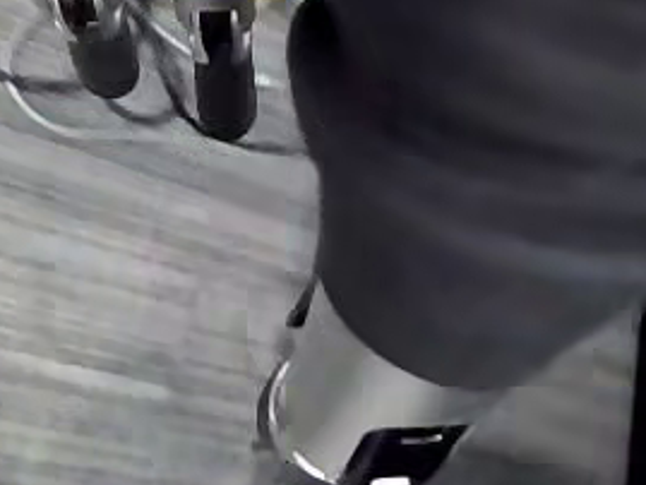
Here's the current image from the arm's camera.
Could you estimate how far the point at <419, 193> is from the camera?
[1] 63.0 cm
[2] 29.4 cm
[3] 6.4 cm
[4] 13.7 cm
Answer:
[3]
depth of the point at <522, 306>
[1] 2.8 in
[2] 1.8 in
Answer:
[1]
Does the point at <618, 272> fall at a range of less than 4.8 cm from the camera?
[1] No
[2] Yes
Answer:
[1]
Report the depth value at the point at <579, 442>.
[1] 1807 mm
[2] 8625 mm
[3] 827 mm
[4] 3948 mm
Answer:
[3]
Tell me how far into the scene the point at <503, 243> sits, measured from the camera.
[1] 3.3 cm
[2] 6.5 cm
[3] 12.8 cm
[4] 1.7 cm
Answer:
[2]
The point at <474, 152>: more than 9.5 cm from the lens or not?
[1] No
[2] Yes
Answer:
[1]
